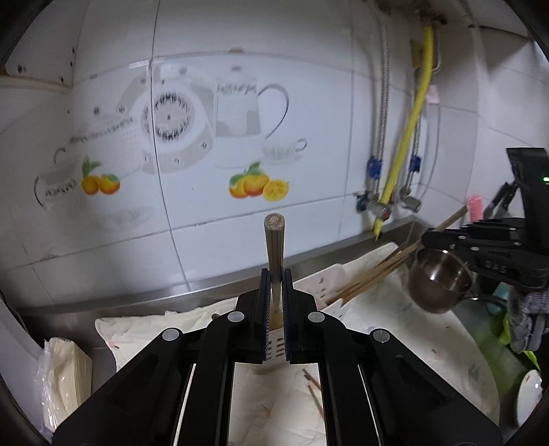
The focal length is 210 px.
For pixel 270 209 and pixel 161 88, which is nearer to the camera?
pixel 161 88

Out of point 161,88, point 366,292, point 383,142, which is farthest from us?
point 366,292

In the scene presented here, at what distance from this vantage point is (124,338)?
0.274 metres

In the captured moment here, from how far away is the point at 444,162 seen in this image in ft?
1.436

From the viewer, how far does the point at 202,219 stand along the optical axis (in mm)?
311

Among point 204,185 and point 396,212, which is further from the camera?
point 396,212

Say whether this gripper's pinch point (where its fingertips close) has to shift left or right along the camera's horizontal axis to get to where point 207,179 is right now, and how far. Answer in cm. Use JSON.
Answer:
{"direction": "left", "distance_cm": 9.9}

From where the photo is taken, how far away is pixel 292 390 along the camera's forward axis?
268 mm

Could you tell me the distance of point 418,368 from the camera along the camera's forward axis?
0.141 feet

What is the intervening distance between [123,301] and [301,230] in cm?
36.8

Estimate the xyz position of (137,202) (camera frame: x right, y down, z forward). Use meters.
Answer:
(-0.198, -0.028, 0.254)

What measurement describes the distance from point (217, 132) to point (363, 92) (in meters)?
0.284

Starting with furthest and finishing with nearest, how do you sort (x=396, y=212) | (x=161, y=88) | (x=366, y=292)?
(x=396, y=212) > (x=366, y=292) > (x=161, y=88)

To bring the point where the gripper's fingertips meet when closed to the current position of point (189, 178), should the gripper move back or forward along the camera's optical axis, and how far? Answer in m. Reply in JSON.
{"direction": "forward", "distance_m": 0.145}

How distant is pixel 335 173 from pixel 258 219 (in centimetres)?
16.8

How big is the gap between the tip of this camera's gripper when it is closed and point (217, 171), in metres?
0.210

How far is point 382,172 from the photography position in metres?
0.437

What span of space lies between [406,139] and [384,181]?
0.123m

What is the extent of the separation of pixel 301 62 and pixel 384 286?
20.71 inches

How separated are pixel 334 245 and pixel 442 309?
1.063ft

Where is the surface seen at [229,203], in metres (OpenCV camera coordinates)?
(-0.072, -0.028, 0.320)

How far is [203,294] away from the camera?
338 mm

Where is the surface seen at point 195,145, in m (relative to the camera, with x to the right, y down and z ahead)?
(-0.110, -0.103, 0.258)

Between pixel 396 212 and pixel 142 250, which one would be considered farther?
pixel 396 212

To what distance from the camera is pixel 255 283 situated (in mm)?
379

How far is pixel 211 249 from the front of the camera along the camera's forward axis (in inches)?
13.39

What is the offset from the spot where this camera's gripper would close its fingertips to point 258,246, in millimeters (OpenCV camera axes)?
(-33, 10, 249)
